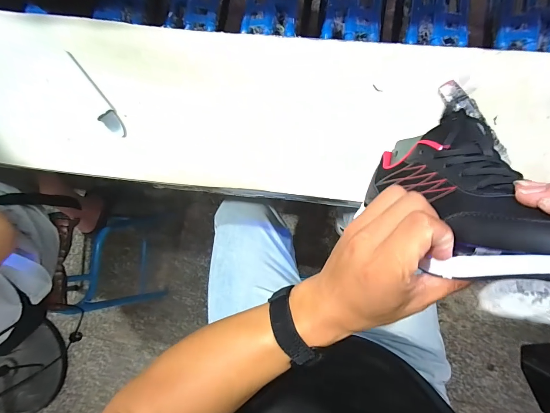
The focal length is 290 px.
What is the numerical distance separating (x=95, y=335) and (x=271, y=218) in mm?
1003

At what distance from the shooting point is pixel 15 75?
0.45 meters

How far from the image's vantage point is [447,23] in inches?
18.36

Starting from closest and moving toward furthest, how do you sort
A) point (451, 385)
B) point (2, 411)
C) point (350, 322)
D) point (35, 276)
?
point (350, 322)
point (35, 276)
point (451, 385)
point (2, 411)

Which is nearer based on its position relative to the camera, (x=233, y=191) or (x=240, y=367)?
(x=240, y=367)

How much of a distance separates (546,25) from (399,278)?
1.786ft

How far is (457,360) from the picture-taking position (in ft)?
3.35

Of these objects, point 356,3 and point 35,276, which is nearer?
point 356,3

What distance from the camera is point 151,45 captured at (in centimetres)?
45.2

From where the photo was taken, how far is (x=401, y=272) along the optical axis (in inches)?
7.61

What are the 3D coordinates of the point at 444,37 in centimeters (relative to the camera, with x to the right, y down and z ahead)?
(27.4, -27.1, 46.7)

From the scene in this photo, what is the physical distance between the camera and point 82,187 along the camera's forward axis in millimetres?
978

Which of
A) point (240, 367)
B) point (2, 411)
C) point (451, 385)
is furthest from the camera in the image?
point (2, 411)

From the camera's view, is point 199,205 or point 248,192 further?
point 199,205

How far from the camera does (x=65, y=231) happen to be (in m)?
0.69

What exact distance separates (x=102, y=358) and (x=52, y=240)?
79.0 centimetres

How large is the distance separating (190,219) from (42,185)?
523 millimetres

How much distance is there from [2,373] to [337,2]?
5.232ft

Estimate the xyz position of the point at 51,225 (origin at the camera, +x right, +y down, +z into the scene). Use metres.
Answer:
(-0.494, 0.042, 0.639)

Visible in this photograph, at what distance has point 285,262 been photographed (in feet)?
1.97

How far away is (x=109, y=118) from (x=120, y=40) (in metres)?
0.13

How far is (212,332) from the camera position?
294 millimetres

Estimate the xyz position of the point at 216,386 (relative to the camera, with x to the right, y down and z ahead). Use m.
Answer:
(-0.054, 0.167, 0.270)
